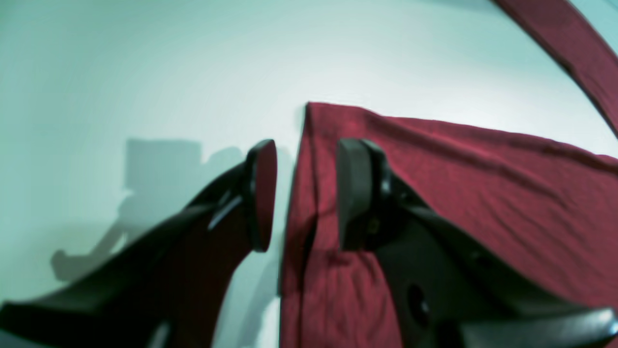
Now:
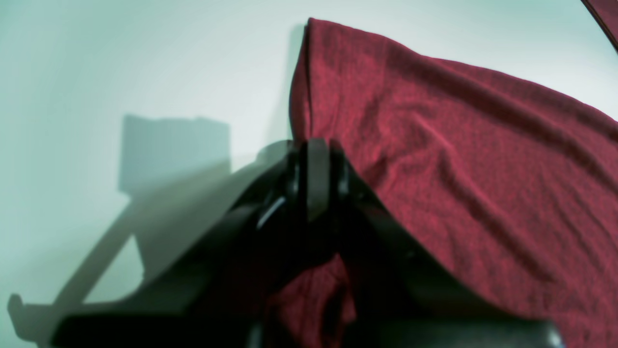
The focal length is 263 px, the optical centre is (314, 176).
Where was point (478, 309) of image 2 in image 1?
on the gripper
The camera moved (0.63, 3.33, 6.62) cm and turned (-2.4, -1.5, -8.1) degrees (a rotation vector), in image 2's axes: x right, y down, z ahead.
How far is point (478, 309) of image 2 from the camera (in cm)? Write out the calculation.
Same point in image 1: it moves with the camera, so can't triangulate
Depth by eye: about 5.0 cm
